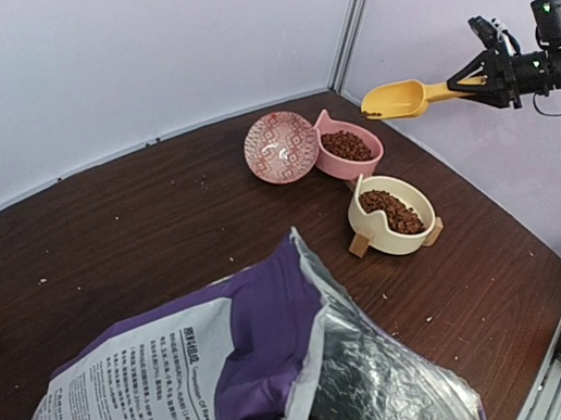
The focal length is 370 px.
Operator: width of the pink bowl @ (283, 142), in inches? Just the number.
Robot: 4.6
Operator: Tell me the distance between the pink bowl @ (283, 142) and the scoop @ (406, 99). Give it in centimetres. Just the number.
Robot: 21.0
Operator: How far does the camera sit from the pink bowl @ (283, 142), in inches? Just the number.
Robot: 22.8
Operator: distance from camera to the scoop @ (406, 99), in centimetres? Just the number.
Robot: 52.6
